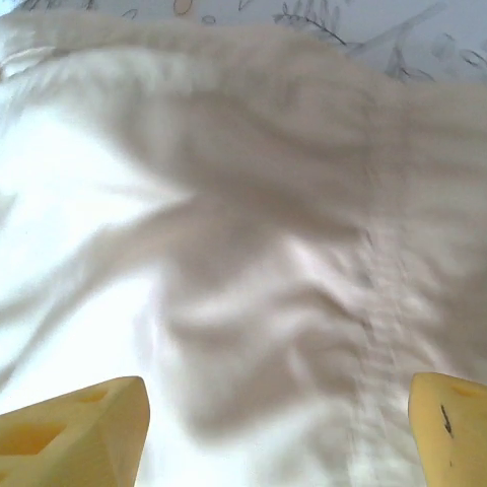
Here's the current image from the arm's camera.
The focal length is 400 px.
How far must the jaws travel forward to reach the level of the cream garment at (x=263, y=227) (inches)? Roughly is fine. about 2 in
Is the gripper lined up with the cream garment to within 0.4 in? (Y/N) N
